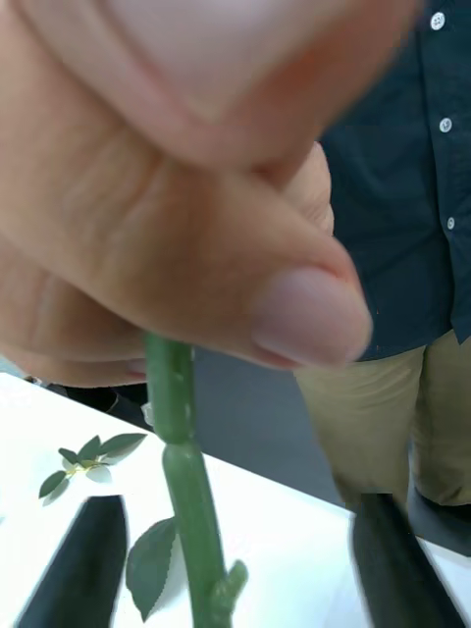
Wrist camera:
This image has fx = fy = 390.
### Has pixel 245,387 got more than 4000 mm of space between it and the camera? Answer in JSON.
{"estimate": false}

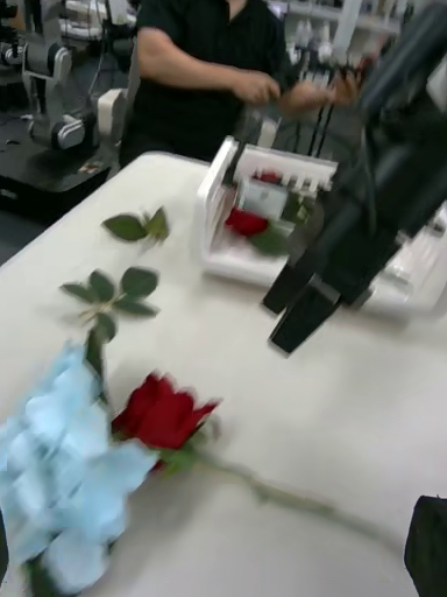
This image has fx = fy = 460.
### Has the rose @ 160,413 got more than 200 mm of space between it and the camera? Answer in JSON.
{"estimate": true}

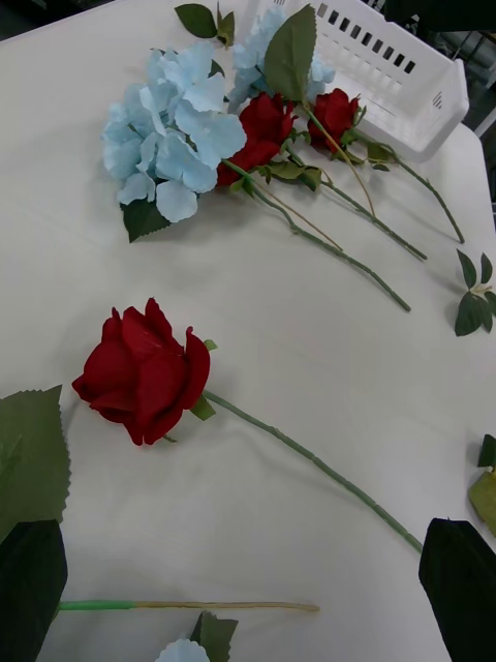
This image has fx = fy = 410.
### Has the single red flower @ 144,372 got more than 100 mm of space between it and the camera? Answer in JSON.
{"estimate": true}

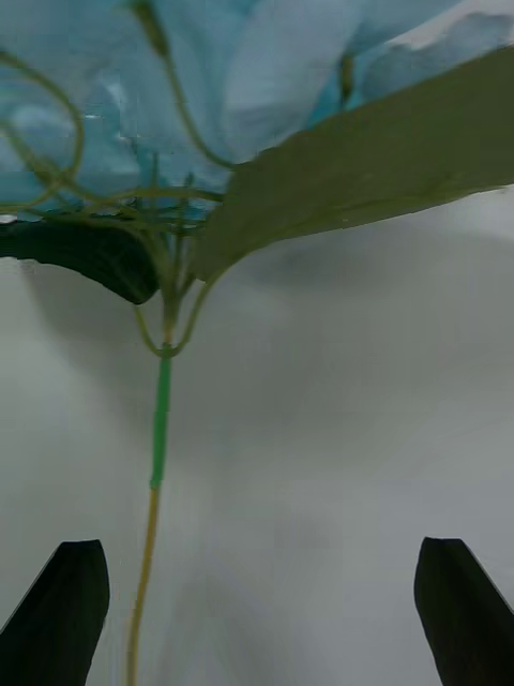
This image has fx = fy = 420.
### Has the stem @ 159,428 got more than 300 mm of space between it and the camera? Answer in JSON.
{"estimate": false}

